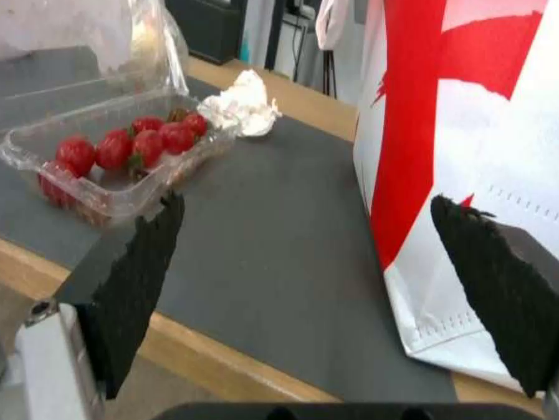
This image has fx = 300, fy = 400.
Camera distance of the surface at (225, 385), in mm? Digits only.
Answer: 186
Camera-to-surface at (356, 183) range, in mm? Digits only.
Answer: 410
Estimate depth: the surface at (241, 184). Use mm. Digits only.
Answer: 331
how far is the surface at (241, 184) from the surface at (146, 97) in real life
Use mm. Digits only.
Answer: 149
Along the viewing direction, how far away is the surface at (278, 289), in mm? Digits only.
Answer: 237
